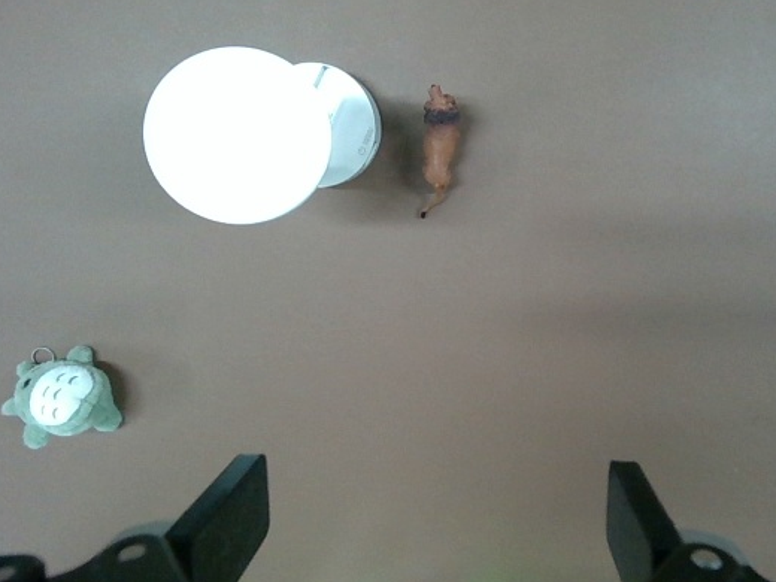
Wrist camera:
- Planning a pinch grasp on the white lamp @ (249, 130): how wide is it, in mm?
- 112 mm
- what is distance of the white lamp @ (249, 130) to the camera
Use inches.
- 14.6 in
